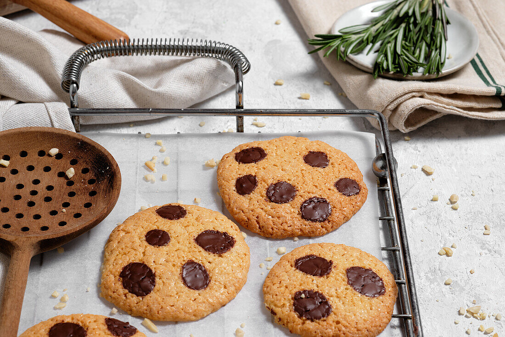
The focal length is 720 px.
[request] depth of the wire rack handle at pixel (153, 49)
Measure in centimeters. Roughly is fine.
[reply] 47 cm.
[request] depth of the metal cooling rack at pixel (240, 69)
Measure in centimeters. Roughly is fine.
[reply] 46 cm.
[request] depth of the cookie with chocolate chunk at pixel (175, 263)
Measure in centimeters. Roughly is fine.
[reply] 39 cm.
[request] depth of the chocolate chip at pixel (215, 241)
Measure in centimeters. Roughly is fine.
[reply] 40 cm.
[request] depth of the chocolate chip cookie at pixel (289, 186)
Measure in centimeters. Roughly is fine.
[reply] 42 cm.
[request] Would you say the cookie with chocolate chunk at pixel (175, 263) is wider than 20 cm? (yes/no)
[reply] No.
